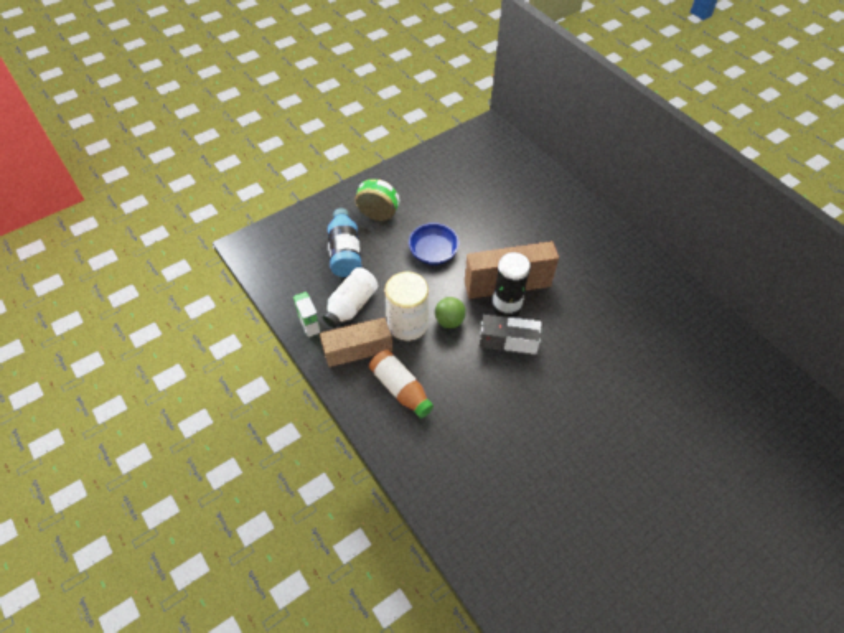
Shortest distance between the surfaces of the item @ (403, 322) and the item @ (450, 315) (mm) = 12
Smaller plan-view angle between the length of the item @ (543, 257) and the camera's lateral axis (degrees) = 11
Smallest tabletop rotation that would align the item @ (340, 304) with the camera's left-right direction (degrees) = 57
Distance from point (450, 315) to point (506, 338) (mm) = 105
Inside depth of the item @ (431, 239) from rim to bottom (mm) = 21
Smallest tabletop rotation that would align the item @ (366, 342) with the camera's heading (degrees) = 72
